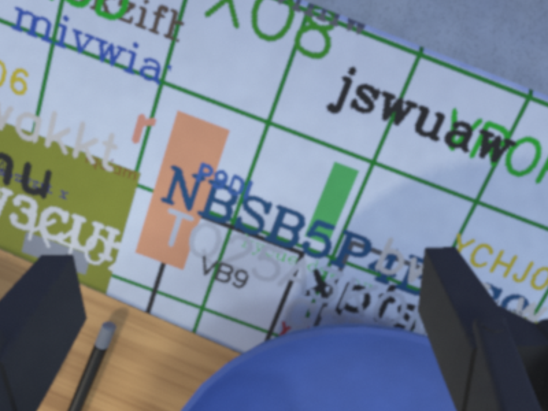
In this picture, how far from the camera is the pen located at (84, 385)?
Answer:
It's 0.288 metres away.
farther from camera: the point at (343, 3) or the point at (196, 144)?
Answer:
It's the point at (343, 3).
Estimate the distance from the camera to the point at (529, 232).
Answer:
About 0.241 metres.
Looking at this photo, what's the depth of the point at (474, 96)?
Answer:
Around 0.225 metres.
